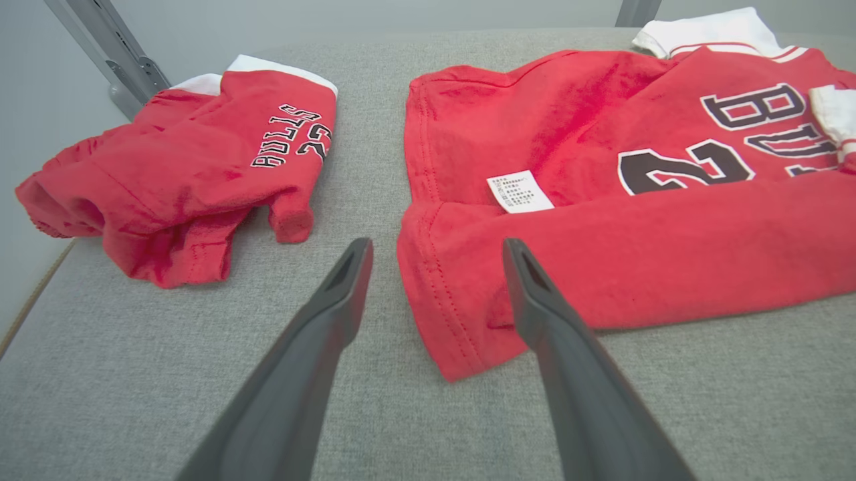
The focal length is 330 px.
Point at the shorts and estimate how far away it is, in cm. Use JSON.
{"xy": [180, 174], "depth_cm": 16.7}
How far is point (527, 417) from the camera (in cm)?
13.9
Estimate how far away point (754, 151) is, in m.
0.197
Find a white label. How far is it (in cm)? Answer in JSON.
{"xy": [520, 191], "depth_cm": 17.7}
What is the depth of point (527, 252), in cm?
9.4
